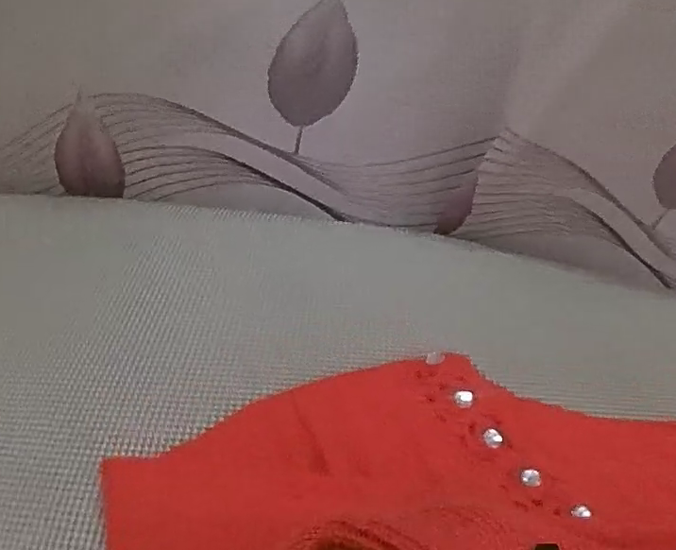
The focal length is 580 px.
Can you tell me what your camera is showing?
A red garment with a row of shiny studs lies on a pale, textured surface, in front of a light backdrop printed with leaves and wavy lines.
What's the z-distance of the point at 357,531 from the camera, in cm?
around 9.2 cm
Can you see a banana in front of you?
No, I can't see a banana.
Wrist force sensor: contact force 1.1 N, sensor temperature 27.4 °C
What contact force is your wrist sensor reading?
My wrist sensor reads a contact force of 1.1 N.
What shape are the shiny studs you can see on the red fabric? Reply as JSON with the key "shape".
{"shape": "round"}
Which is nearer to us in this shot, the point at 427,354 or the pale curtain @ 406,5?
the point at 427,354
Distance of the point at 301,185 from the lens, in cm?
around 37.9 cm
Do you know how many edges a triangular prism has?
Nine edges
